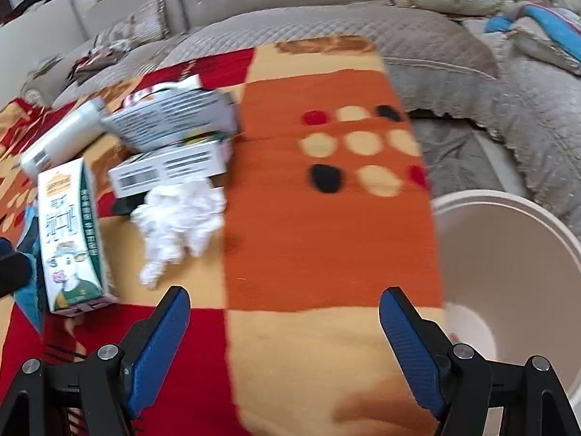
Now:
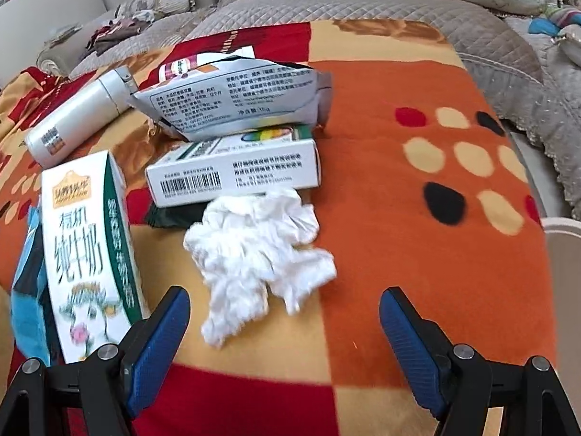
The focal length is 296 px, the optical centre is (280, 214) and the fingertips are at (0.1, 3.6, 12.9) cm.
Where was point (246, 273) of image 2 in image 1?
[166, 229]
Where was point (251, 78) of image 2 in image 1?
[177, 102]
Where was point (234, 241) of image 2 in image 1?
[162, 211]
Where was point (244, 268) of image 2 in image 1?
[166, 227]
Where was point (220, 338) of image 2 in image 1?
[153, 279]
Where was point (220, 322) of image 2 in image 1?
[152, 267]
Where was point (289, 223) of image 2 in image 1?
[201, 199]
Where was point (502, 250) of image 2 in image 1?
[375, 208]
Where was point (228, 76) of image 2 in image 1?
[162, 102]
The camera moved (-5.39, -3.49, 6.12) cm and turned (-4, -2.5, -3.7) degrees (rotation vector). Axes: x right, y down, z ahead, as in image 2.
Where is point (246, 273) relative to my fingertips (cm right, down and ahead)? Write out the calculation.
In image 1: (166, 229)
Lens distortion: small
With the camera's turn undone = (166, 229) rotated by (4, 2.5, 3.7) degrees = (181, 201)
Disparity in y = 201 - 273 = -72 px
Pixels from centre = 201 - 214 = -13 px
Depth = (focal length × move down - pixels from centre × move ahead) / disparity = (296 × (-3.49) - (-13) × 6.12) / (-72) = (-1033.04 - (-79.56)) / (-72) = -953.48 / (-72) = 13.2 cm
Right of the camera = (x - centre x) × depth / focal length = (246 - 280) × 13.2 / 296 = -1.5 cm
Down from the camera = (y - centre y) × depth / focal length = (273 - 214) × 13.2 / 296 = 2.6 cm
Offset = (right, down, depth) - fingertips = (-1.5, 2.6, 13.2) - (0.1, 3.6, 12.9) = (-1.6, -1.0, 0.3) cm
Would closing now pinch that exact spot? maybe
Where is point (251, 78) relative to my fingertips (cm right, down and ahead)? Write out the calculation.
In image 1: (177, 102)
Lens distortion: too large to triangulate
Depth ≈ 16.4 cm
Right of the camera ≈ -1.7 cm
Down from the camera ≈ -8.1 cm
Offset = (right, down, depth) - fingertips = (-1.7, -8.1, 16.4) - (0.1, 3.6, 12.9) = (-1.8, -11.7, 3.5) cm
Would closing now pinch that exact spot? no
